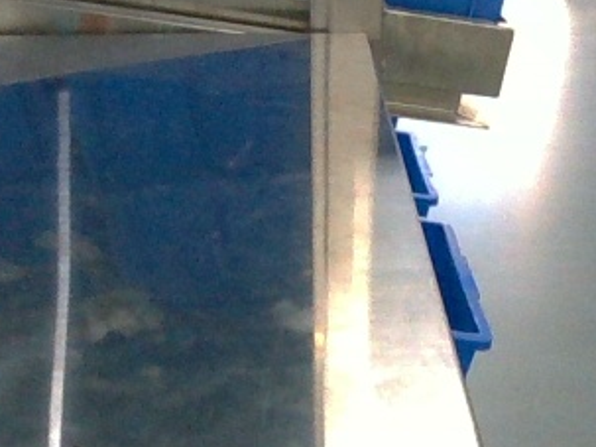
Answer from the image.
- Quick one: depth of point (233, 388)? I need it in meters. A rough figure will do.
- 0.26 m.
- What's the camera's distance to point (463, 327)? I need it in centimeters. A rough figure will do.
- 104 cm.
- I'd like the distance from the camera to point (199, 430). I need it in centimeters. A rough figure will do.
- 24 cm.
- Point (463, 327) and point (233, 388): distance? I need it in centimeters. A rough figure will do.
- 82 cm.
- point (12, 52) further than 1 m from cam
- No.
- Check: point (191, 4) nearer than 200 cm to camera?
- Yes.
